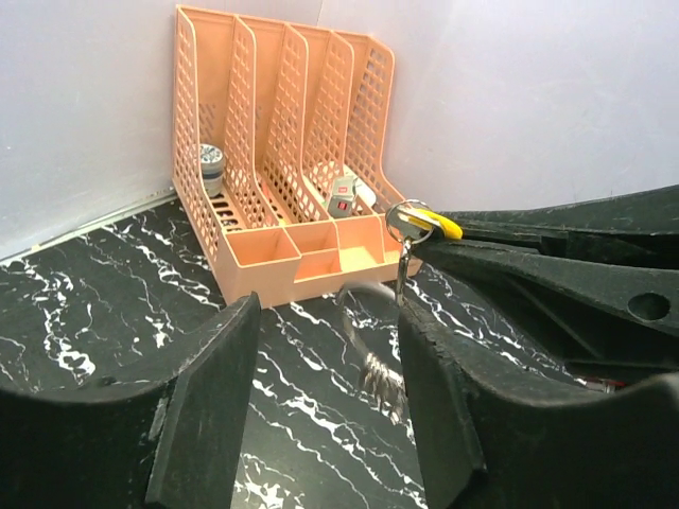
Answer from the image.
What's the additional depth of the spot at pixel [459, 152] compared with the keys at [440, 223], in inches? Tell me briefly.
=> 21.4 inches farther.
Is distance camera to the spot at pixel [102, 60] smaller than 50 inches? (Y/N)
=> Y
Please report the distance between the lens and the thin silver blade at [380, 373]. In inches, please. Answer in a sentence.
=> I'd estimate 20.6 inches.
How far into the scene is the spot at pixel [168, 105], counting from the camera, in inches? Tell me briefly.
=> Maybe 24.8 inches.
